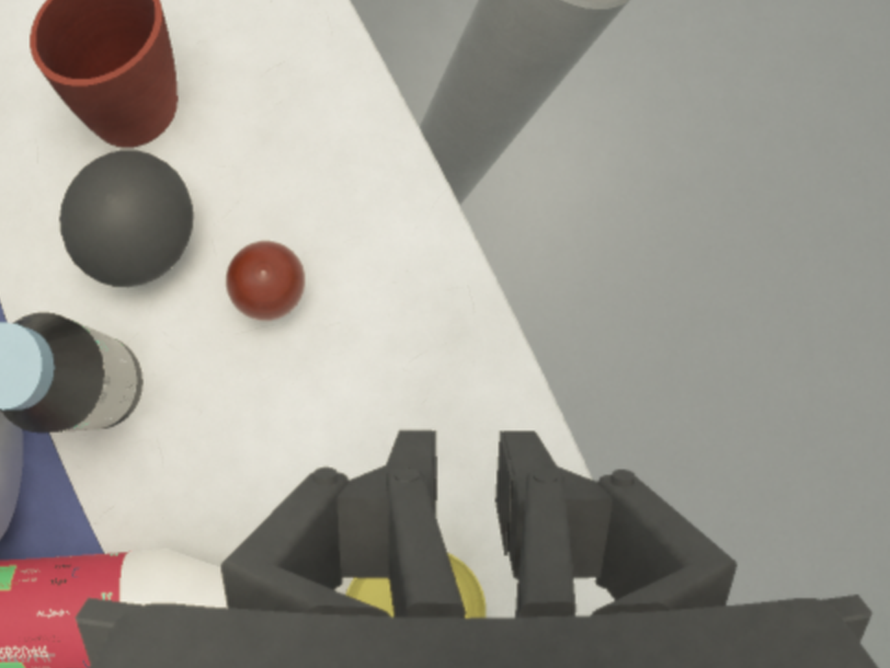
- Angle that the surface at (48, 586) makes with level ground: 45 degrees
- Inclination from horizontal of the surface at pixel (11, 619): 15 degrees
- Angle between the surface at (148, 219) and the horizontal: 36 degrees
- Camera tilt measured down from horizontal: 76 degrees
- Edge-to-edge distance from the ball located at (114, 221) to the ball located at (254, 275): 2.3 centimetres
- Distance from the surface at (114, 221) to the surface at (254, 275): 6.9 centimetres
